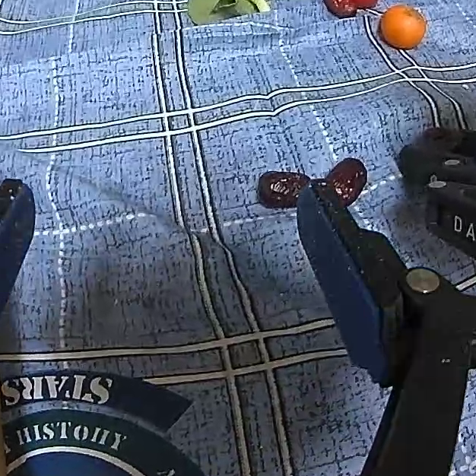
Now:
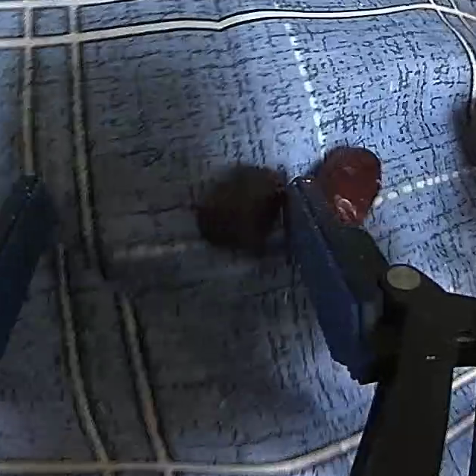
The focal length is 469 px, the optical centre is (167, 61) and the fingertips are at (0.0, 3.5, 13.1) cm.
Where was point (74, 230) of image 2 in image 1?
[202, 217]
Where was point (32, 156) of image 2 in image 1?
[177, 186]
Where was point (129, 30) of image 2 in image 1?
[223, 120]
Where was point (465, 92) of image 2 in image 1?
[429, 122]
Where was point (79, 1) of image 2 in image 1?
[193, 110]
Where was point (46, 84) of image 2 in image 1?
[181, 152]
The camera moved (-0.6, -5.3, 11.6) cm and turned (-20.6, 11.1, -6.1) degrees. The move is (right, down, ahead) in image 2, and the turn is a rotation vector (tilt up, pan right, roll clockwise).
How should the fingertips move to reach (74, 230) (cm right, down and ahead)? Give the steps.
In image 1: (202, 217)
Lens distortion: large, but it has little effect on this depth
With the camera's turn undone = (202, 217) rotated by (20.6, -11.1, 6.1) degrees = (103, 41)
Parallax in y = 41 - 230 = -189 px
Pixels from centre = 41 - 61 = -20 px
Depth = (focal length * move down - pixels from centre * move ahead) / parallax = (469 * (-5.3) - (-20) * 11.6) / (-189) = (-2485.7 - (-232)) / (-189) = -2253.7 / (-189) = 11.9 cm
Right of the camera: about -2.5 cm
Down from the camera: about 4.6 cm
Offset = (right, down, depth) - fingertips = (-2.5, 4.6, 11.9) - (0.0, 3.5, 13.1) = (-2.5, 1.1, -1.2) cm
Between the fingers? maybe
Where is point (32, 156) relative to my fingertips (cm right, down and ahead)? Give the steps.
In image 1: (177, 186)
Lens distortion: small
With the camera's turn undone = (177, 186) rotated by (20.6, -11.1, 6.1) degrees = (81, 10)
Parallax in y = 10 - 156 = -146 px
Pixels from centre = 10 - 61 = -51 px
Depth = (focal length * move down - pixels from centre * move ahead) / parallax = (469 * (-5.3) - (-51) * 11.6) / (-146) = (-2485.7 - (-591.6)) / (-146) = -1894.1 / (-146) = 13.0 cm
Right of the camera: about -3.9 cm
Down from the camera: about 2.7 cm
Offset = (right, down, depth) - fingertips = (-3.9, 2.7, 13.0) - (0.0, 3.5, 13.1) = (-3.9, -0.8, -0.1) cm
Between the fingers? maybe
